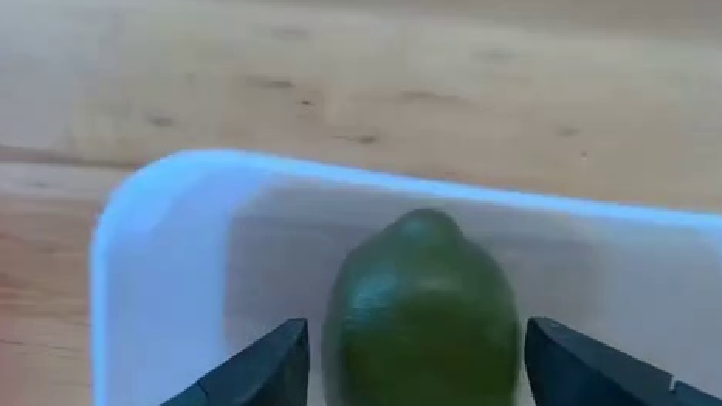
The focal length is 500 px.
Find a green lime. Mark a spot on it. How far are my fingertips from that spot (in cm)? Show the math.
Where the fingertips would meet: pixel (429, 339), depth ≈ 10.9 cm
Green lime: pixel (420, 354), depth ≈ 10.3 cm
Ahead = object depth - fingertip depth = 10.3 - 10.9 = -0.6 cm
Right of the fingertips ≈ -0.2 cm
Down from the fingertips ≈ 0.2 cm
Straight-line distance = √(ahead² + right² + down²) = √((-0.6)² + (-0.2)² + 0.2²) = 0.7 cm
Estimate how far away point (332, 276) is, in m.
0.149
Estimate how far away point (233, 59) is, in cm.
13.3
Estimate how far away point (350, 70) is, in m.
0.136
